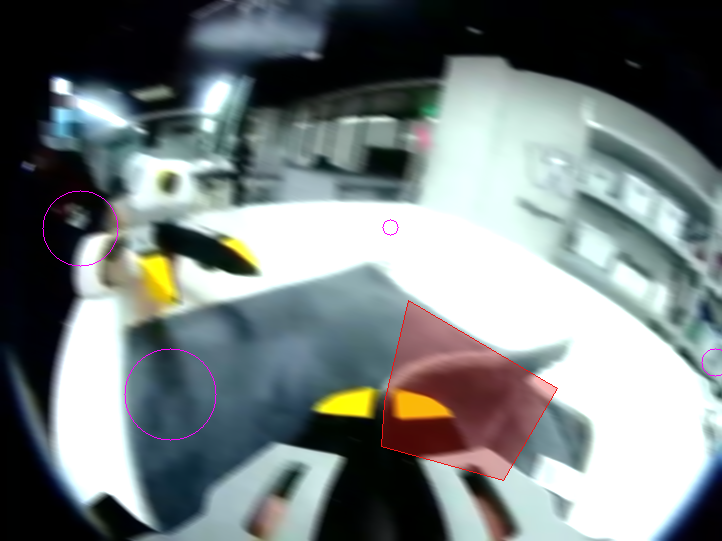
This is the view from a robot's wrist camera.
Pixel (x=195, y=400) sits 12 centimeters from the camera.
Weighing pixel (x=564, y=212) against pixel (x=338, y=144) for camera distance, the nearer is pixel (x=564, y=212).
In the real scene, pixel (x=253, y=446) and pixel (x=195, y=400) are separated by 6 centimeters, point to point.
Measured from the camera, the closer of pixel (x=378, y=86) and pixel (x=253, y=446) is pixel (x=253, y=446).
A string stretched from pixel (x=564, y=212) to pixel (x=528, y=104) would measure 120 centimeters.
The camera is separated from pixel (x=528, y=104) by 161 centimeters.
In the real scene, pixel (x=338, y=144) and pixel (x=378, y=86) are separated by 151 centimeters, point to point.
